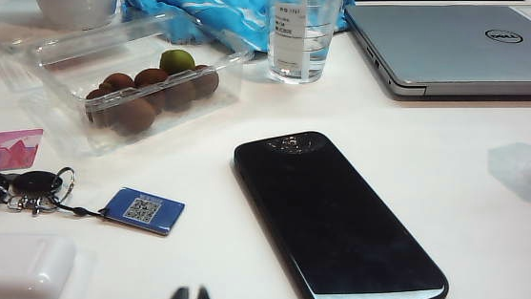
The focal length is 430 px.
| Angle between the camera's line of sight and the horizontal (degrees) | 37° |
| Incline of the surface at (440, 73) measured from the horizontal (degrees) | 1° |
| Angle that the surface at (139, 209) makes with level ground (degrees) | 1° |
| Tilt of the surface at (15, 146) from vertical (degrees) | 90° |
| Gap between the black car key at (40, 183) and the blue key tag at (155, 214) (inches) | 1.6 inches |
